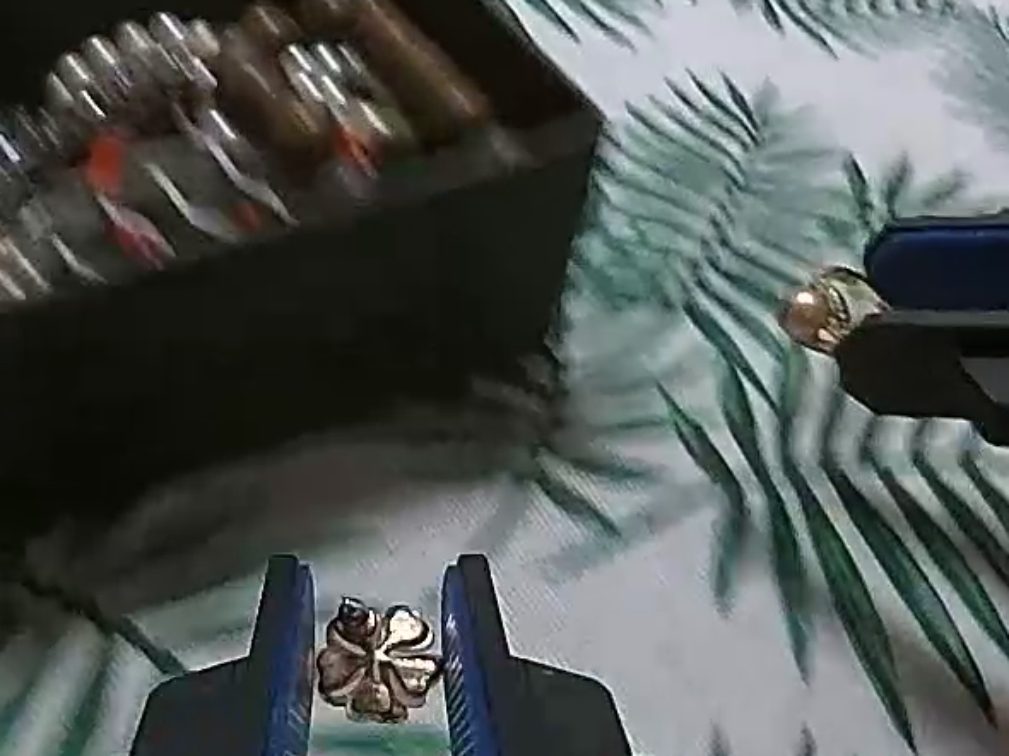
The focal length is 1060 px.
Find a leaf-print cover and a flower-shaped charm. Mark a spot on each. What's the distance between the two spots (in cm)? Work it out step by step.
Leaf-print cover: at (809, 705), depth ≈ 15.8 cm
Flower-shaped charm: at (371, 664), depth ≈ 12.5 cm
Gap across the image ≈ 7.6 cm
Depth gap = 15.8 - 12.5 = 3.3 cm
Total distance = sqrt(gap across the image^2 + depth gap^2) = sqrt(7.6^2 + 3.3^2) = 8.3 cm
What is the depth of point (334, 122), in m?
0.19
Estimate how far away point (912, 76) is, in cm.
29.1
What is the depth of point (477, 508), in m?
0.18
